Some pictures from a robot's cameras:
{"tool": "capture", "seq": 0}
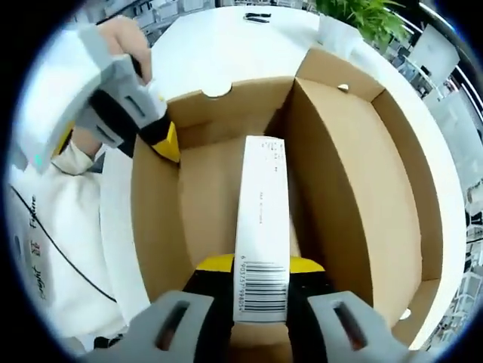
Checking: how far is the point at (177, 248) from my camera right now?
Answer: 14.1 cm
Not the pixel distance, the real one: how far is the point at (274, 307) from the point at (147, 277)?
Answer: 8.8 cm
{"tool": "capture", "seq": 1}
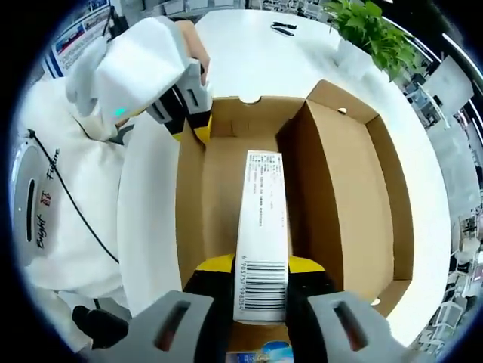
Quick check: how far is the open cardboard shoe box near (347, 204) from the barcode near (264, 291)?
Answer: 13.0 cm
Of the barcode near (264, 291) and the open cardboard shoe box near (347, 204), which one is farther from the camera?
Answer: the open cardboard shoe box
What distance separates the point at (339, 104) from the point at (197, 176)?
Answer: 23.4 cm
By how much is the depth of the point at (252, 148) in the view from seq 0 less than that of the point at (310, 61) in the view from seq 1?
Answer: 29.3 cm
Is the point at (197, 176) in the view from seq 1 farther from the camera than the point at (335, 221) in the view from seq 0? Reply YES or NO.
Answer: YES
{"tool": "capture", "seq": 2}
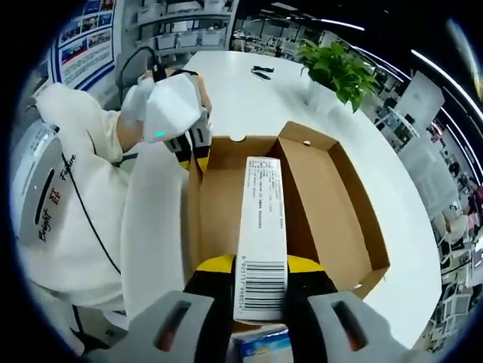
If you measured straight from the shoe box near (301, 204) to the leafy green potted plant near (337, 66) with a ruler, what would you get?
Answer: 55.9 cm
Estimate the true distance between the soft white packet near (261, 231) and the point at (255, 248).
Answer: 1.0 cm
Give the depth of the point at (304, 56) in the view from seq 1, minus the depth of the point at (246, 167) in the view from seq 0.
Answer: 30.9 cm
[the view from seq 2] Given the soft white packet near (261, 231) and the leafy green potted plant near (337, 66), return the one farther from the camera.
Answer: the leafy green potted plant
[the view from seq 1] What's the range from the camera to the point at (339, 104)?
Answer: 19.5 cm
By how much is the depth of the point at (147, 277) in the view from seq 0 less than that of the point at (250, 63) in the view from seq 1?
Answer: 27.1 cm
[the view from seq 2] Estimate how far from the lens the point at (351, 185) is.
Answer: 29.4 cm
